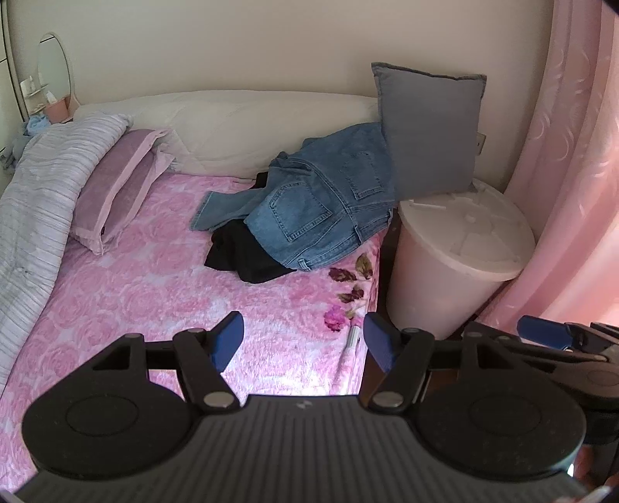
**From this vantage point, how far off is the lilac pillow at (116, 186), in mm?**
687

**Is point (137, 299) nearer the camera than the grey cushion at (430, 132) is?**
Yes.

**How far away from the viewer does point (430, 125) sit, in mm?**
700

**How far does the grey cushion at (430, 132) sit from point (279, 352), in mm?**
682

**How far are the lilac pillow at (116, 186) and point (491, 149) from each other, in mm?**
1207

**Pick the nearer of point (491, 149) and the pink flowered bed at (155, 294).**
pink flowered bed at (155, 294)

